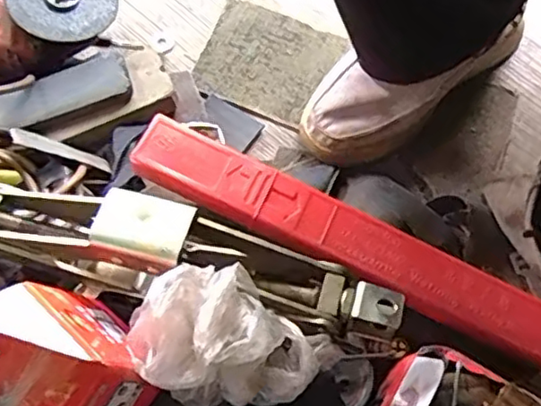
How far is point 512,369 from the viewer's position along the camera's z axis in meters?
0.526

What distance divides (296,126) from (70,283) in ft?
0.838

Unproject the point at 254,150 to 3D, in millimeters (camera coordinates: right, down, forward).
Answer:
(-15, -51, 621)

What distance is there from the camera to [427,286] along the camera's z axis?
0.490m

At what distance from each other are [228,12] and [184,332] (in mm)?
377

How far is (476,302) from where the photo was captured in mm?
491

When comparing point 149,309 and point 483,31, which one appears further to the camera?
point 483,31

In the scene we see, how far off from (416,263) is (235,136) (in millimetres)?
222

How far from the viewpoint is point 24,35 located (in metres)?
0.565

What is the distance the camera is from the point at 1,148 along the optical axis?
0.559 meters

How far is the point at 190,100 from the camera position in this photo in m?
0.621

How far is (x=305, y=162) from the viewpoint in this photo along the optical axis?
23.72 inches

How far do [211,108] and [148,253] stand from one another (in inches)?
9.58

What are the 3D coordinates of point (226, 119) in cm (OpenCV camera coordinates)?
(-4.2, -8.1, 62.2)

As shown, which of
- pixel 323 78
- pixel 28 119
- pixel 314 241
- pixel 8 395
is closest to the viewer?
pixel 8 395

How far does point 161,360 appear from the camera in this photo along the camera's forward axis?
1.303 feet

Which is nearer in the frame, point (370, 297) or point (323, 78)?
point (370, 297)

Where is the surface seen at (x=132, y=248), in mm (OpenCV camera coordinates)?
(-87, 29, 416)

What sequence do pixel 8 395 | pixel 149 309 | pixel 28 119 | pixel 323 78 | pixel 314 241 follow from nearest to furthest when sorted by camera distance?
pixel 8 395 < pixel 149 309 < pixel 314 241 < pixel 28 119 < pixel 323 78

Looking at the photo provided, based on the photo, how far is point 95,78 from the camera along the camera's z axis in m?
0.580

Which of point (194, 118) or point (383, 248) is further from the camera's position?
point (194, 118)

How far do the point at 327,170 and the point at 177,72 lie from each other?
0.187m

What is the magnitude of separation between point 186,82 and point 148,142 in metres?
0.150
